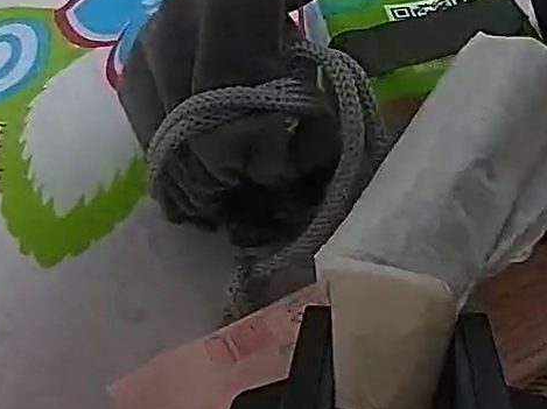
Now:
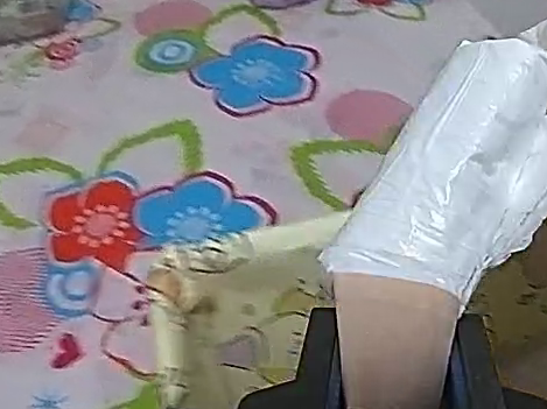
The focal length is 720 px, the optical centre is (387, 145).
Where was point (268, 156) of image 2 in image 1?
out of view
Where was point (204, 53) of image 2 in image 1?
out of view
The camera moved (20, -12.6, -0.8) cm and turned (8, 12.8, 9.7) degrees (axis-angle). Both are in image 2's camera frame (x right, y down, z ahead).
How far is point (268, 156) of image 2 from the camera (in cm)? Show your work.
Same point in image 1: out of view, so can't triangulate
Depth ≈ 38.7 cm
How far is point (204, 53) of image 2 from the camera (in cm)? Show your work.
Same point in image 1: out of view, so can't triangulate
Depth ≈ 47.2 cm
